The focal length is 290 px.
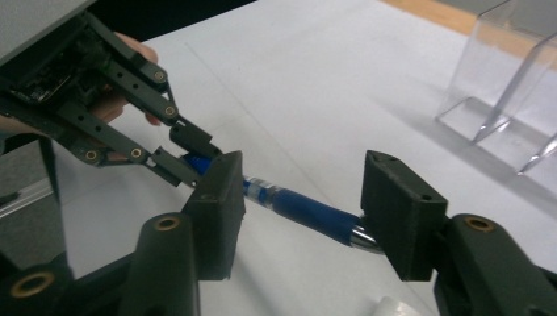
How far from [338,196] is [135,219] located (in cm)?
17.3

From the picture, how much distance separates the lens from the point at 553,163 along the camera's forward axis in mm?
233

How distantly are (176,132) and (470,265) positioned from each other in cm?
15.6

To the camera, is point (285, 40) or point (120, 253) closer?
point (120, 253)

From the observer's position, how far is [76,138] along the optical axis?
15.1cm

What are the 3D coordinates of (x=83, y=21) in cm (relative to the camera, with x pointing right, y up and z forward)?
(-10.5, 7.3, 15.2)

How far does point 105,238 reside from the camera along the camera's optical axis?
23.5 cm

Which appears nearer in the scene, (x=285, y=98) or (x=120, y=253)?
(x=120, y=253)

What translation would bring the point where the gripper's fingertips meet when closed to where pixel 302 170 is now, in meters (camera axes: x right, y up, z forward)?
(0.014, -0.005, 0.146)

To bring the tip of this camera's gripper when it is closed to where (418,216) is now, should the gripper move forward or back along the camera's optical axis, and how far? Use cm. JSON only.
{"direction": "back", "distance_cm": 4.3}

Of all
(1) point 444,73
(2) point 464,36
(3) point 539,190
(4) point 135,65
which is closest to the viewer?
(4) point 135,65

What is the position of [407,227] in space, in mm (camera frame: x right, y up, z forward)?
(33, -18, 72)

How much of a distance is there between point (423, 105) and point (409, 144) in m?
0.058

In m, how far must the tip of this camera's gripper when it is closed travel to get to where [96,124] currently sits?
0.118

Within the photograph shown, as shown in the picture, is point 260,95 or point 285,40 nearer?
point 260,95

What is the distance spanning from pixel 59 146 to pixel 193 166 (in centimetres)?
23.7

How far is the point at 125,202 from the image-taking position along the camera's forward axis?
0.842ft

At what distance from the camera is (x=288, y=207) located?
11.5 centimetres

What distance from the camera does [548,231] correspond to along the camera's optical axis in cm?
20.2

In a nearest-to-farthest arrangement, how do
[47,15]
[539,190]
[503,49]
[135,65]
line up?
1. [47,15]
2. [135,65]
3. [503,49]
4. [539,190]

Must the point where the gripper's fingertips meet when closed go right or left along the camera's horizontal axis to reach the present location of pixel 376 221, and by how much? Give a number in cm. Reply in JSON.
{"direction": "right", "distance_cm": 2.2}

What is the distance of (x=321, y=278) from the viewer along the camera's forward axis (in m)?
0.198

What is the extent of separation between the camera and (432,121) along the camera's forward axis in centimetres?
28.0

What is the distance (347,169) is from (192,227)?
0.206 meters

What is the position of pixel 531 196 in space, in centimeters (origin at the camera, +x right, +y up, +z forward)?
(19.6, -3.1, 22.0)

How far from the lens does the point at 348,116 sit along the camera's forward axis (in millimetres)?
296

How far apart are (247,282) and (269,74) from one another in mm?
248
